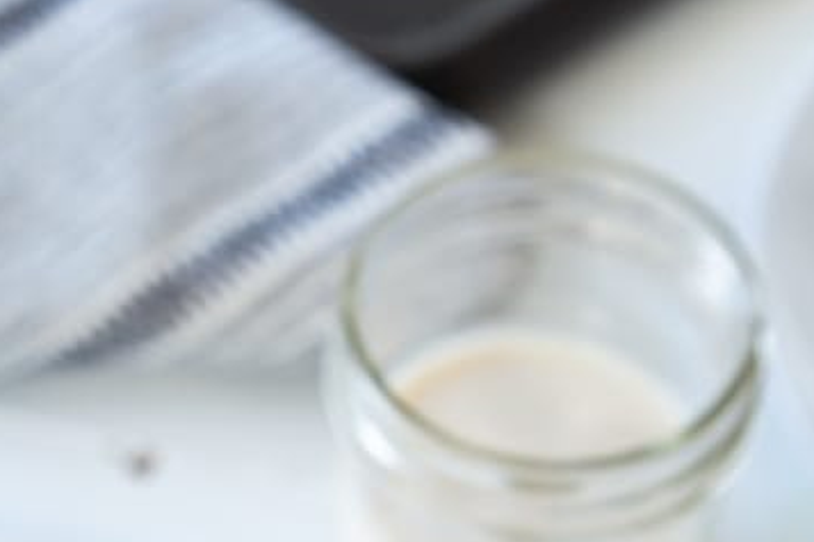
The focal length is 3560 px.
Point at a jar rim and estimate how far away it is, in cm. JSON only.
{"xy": [630, 185], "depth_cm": 60.7}
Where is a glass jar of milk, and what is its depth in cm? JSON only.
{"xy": [536, 449], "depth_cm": 58.9}
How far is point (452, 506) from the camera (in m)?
0.569
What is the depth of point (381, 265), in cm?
59.5
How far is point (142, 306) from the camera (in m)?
0.655
